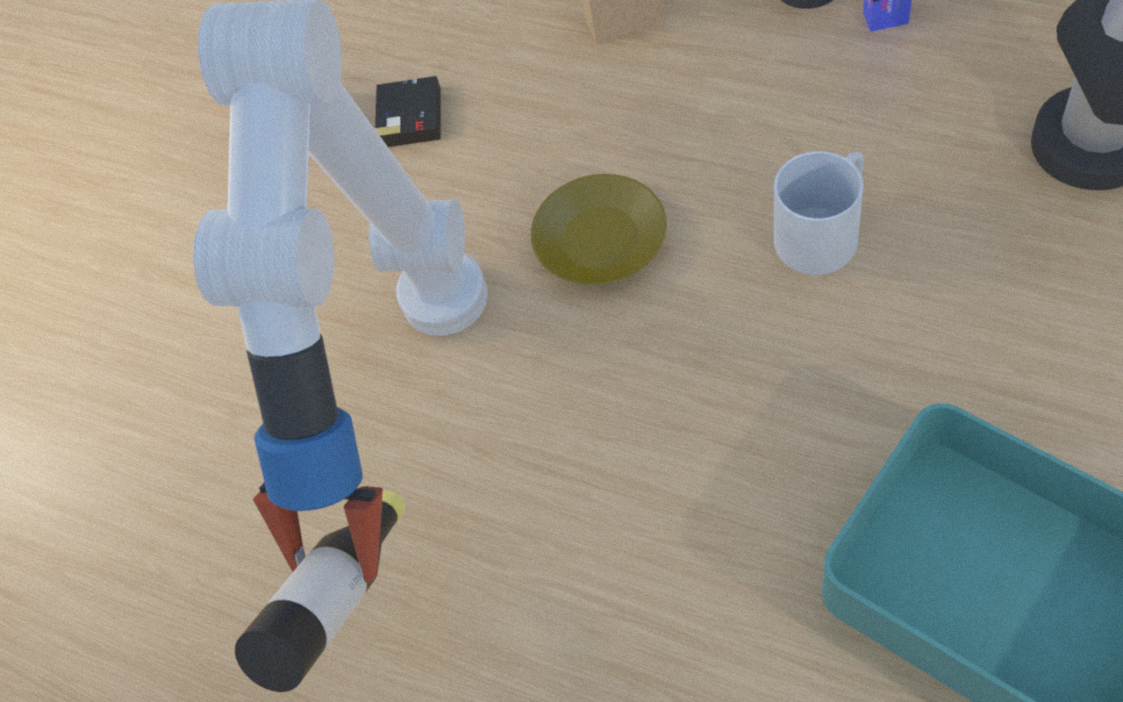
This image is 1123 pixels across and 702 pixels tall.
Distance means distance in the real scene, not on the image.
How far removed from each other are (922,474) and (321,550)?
57.7cm

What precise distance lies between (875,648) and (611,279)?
1.558 ft

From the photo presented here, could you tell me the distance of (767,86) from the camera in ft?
4.783

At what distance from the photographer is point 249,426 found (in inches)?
52.11

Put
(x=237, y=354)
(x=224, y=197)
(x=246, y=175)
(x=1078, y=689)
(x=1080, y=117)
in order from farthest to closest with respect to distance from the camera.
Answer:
(x=224, y=197)
(x=237, y=354)
(x=1080, y=117)
(x=1078, y=689)
(x=246, y=175)

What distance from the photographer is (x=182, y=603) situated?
4.028 feet

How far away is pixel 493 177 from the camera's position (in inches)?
57.09

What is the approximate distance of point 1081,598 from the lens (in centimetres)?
109.2

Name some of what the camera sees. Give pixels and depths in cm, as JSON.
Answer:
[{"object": "plate", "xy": [598, 229], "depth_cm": 138.2}, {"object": "mug", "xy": [818, 197], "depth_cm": 133.6}]

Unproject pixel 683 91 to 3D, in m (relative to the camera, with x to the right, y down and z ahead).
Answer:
(0.149, -0.317, 1.474)

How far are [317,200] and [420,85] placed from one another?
197mm

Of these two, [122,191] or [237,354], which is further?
[122,191]

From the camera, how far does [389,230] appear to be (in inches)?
46.08

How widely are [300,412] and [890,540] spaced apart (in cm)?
57.0

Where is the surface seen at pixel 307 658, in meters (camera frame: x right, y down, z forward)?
(-0.199, 0.241, 0.944)

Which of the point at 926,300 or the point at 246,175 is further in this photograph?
the point at 926,300

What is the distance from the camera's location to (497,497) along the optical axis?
1.234 metres

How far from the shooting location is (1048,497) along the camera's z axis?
3.734ft
